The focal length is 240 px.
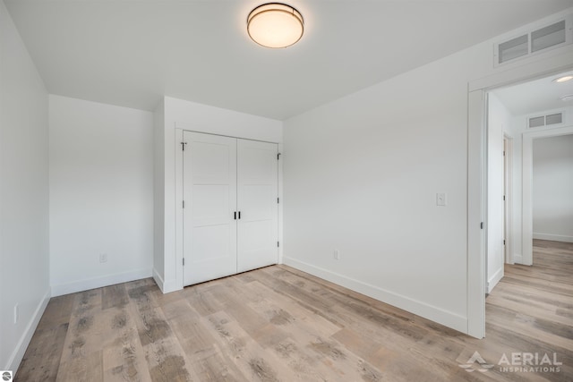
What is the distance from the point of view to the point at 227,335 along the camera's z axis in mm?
2133

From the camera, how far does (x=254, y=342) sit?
2.03 m

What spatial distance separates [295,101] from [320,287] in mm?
2470

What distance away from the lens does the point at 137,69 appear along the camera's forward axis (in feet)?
7.75

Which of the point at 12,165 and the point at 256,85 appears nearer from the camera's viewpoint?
the point at 12,165

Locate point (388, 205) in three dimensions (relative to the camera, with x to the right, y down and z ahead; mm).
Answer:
(1109, 156, 2660)

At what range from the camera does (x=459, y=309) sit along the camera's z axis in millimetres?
2145

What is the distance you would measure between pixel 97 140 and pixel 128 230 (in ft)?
4.13

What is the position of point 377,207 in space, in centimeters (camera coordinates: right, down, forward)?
(103, 18, 276)

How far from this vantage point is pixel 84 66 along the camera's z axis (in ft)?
7.55

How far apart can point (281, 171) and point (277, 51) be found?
2.27m

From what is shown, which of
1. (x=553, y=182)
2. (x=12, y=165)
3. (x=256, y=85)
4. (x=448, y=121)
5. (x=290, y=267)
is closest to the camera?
(x=12, y=165)

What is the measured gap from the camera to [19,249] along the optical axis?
187 cm

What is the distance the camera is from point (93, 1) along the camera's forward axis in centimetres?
152

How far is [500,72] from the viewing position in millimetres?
1906

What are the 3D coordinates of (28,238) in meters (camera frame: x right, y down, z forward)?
(-2.22, 0.41, 2.09)

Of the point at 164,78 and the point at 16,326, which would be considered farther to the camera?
the point at 164,78

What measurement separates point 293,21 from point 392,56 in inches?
42.6

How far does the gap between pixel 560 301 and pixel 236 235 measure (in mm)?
3903

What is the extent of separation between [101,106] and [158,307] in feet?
8.80

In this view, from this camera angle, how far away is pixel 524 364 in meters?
1.73

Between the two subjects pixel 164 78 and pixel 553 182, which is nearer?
pixel 164 78

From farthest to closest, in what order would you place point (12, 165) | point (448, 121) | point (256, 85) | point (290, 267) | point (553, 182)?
point (553, 182) → point (290, 267) → point (256, 85) → point (448, 121) → point (12, 165)
